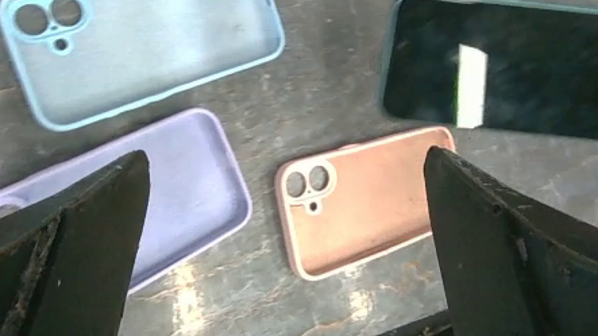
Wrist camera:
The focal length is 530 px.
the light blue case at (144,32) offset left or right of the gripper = left: 8 centimeters
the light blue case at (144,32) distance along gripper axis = 14 centimeters
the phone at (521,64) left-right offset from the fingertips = right: 12 centimeters
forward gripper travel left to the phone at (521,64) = 10 centimeters
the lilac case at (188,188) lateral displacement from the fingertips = left: 6 centimeters
